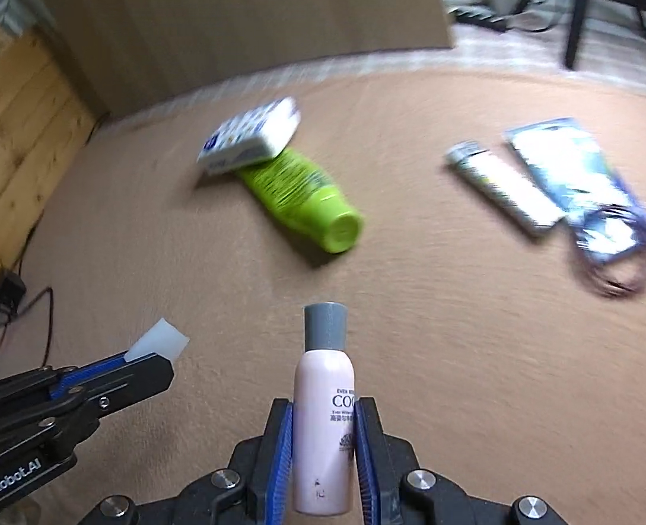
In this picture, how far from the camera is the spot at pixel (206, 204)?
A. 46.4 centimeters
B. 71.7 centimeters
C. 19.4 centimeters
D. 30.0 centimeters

D

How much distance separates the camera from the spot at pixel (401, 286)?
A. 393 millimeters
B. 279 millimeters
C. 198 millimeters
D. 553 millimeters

C

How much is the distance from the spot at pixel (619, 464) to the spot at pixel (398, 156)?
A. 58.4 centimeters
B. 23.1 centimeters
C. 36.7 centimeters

B

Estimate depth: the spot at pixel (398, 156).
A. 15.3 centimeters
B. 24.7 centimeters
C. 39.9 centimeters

B

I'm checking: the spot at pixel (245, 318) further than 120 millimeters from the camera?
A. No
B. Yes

B

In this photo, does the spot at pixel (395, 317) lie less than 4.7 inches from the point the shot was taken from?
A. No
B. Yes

A

